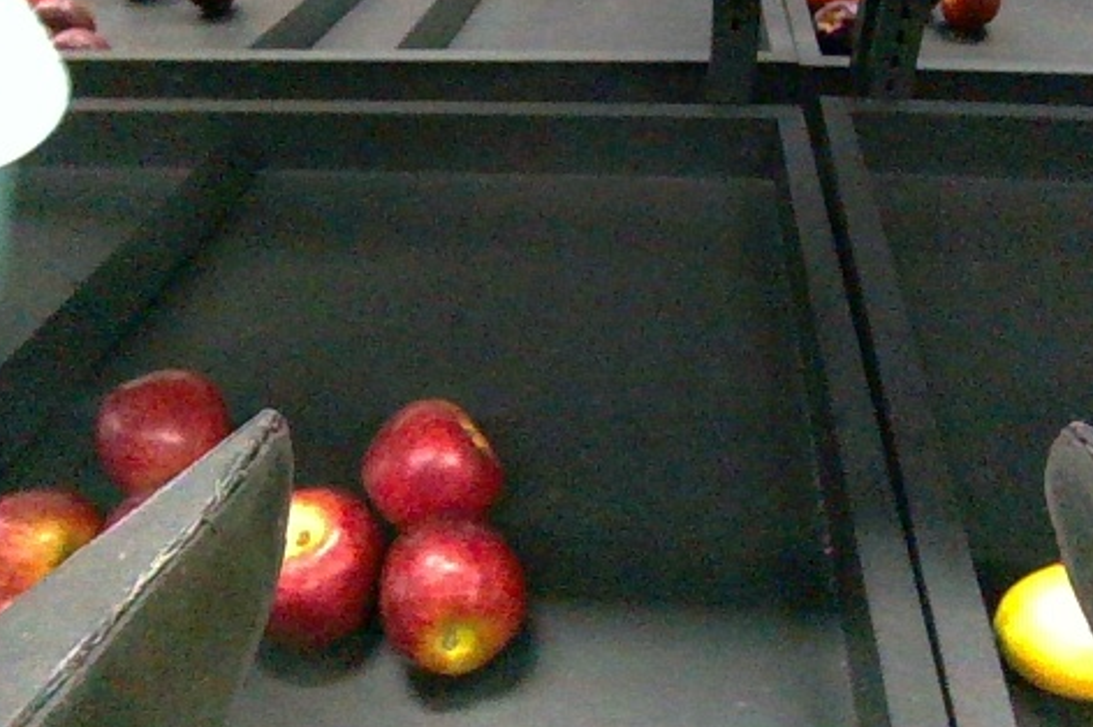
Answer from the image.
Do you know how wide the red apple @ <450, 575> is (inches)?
3.0 in.
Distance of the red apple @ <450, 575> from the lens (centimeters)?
48.1 cm.
